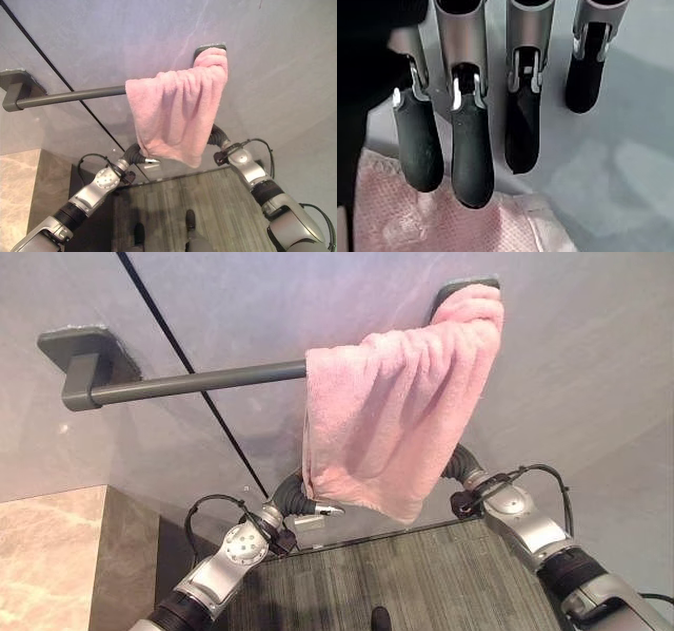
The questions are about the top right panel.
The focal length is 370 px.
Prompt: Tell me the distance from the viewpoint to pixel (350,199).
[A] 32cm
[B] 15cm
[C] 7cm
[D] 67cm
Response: C

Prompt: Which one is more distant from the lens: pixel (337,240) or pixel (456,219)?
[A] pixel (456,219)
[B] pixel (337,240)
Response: A

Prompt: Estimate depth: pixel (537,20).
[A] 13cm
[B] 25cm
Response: A

